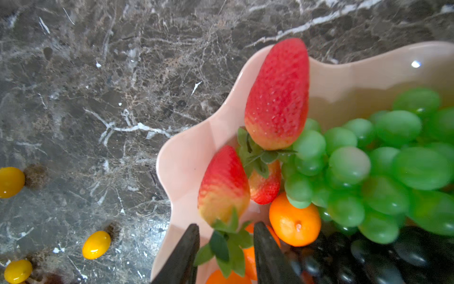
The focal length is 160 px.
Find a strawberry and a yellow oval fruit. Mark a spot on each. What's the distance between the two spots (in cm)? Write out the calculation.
Strawberry: at (276, 104), depth ≈ 8.5 cm
Yellow oval fruit: at (97, 245), depth ≈ 19.1 cm
Offset in the image plane ≈ 22.8 cm
Depth offset = 19.1 − 8.5 = 10.6 cm
Total distance = √(offset in the image plane² + depth offset²) = √(22.8² + 10.6²) = 25.1 cm
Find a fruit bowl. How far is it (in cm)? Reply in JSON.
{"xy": [355, 89], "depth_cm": 11.1}
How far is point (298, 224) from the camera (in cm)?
13.1
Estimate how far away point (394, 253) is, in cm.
10.3
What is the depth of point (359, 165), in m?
0.082
